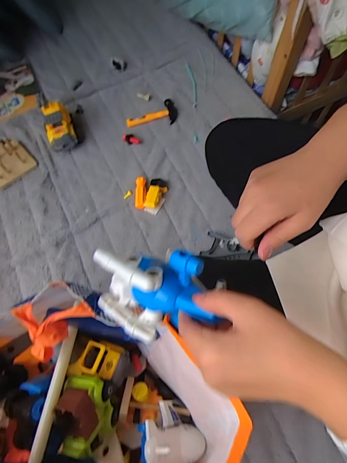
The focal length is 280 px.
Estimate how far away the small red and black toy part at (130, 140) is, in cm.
75.0
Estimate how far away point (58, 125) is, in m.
0.696
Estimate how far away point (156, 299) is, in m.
0.256
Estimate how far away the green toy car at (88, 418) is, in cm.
41.0
